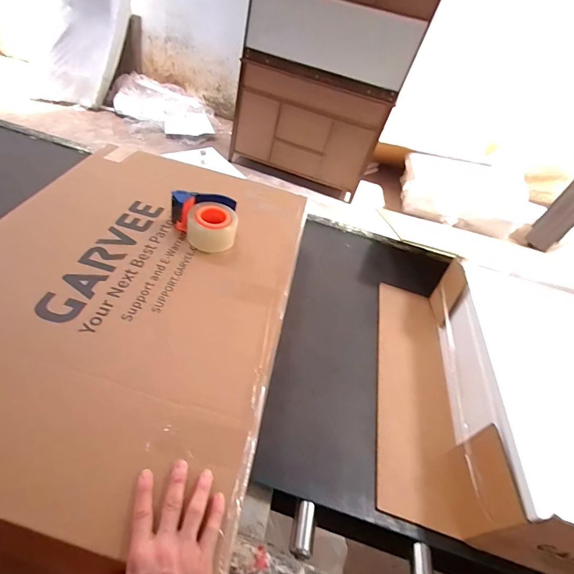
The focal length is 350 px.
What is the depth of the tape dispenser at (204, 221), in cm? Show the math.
Edges: (171, 221), (237, 221)
Physical span ≈ 13.9 cm
Span in the image = 237 - 171 = 66 px
Depth = focal length * physical span / span in the image = 350 * 13.9 / 66 = 73.7 cm
